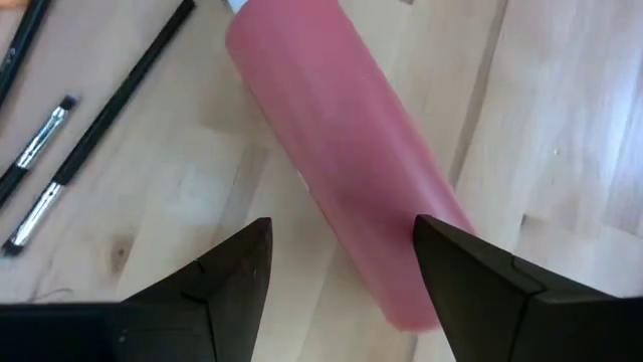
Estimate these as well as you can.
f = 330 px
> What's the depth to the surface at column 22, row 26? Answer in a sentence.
The depth of the surface at column 22, row 26 is 14.9cm.
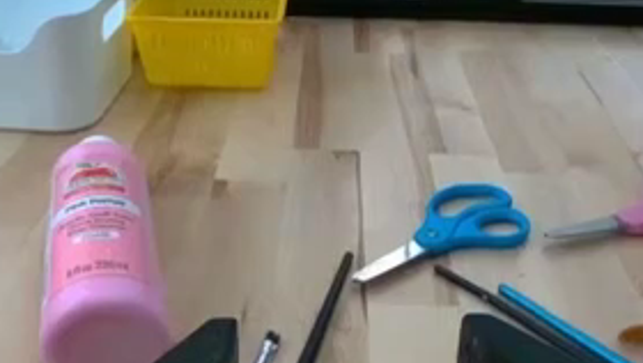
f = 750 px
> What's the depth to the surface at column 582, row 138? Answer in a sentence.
The depth of the surface at column 582, row 138 is 51.8cm.
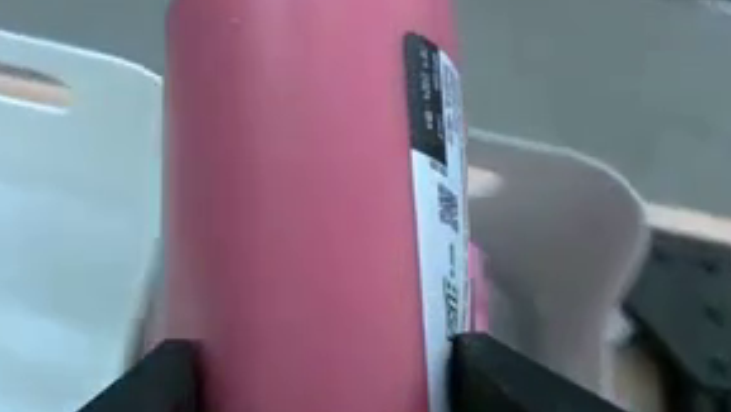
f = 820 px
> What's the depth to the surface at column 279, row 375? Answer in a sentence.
The depth of the surface at column 279, row 375 is 9.2cm.
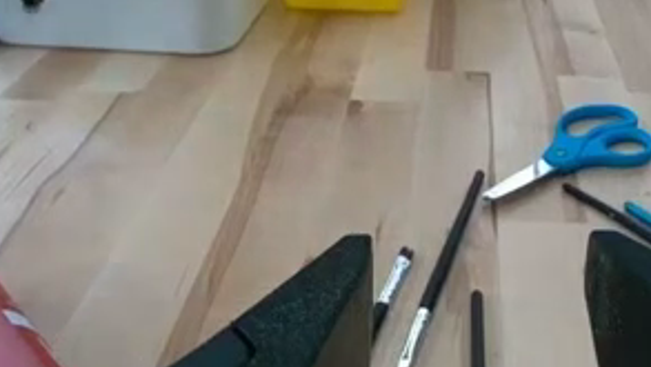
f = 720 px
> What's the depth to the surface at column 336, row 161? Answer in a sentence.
The depth of the surface at column 336, row 161 is 39.8cm.
